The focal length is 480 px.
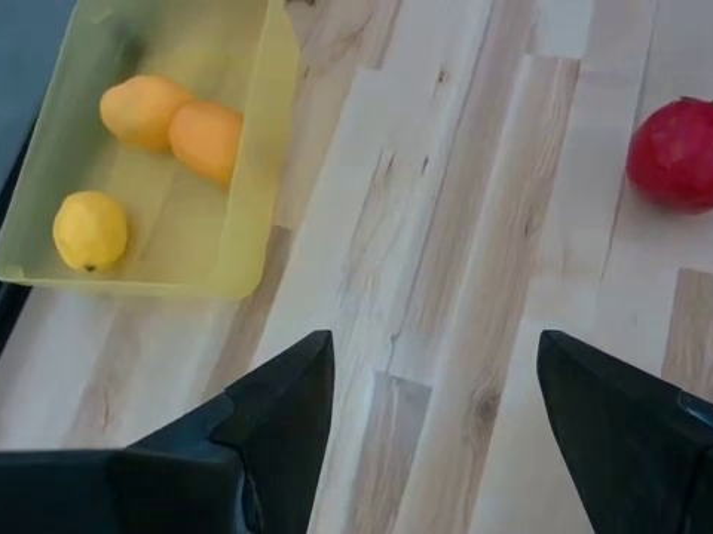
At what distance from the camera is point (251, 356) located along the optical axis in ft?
1.175

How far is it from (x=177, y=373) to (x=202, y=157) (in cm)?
16.2

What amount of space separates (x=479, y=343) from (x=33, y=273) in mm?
338

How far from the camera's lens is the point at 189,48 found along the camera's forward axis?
46.0cm

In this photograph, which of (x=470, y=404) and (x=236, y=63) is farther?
(x=236, y=63)

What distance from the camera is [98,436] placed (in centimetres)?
37.6

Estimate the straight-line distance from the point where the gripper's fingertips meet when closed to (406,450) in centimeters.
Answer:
22.2

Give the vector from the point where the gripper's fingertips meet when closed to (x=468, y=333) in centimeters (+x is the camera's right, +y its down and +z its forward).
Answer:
(5.7, 2.4, 20.7)

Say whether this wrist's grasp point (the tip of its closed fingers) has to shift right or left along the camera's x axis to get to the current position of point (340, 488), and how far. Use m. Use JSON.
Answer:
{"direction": "left", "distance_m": 0.028}

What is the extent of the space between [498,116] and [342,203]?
0.135m

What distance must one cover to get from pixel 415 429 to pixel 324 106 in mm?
266

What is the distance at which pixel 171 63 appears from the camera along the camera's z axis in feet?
1.531

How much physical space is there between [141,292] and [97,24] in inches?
9.60

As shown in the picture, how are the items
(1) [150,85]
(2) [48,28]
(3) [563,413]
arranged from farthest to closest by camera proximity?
(2) [48,28] → (1) [150,85] → (3) [563,413]

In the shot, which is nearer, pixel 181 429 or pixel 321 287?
pixel 181 429

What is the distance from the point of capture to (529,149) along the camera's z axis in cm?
34.0

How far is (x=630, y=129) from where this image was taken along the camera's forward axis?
1.057 feet

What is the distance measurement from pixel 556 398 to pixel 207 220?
1.169ft

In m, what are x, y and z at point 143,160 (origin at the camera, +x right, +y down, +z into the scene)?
(-0.188, -0.094, 0.442)

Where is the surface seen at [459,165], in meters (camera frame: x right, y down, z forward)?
(0.077, -0.075, 0.352)

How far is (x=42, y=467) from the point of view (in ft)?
0.121

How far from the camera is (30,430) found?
1.296 feet

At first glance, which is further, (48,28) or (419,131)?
(48,28)

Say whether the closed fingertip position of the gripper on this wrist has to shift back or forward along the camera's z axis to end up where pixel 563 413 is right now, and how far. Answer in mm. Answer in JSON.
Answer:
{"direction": "back", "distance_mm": 19}

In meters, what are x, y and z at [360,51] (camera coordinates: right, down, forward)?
(0.004, -0.183, 0.410)

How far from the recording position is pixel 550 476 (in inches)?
10.90

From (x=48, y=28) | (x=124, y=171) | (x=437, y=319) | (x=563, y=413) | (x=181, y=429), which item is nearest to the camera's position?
(x=181, y=429)
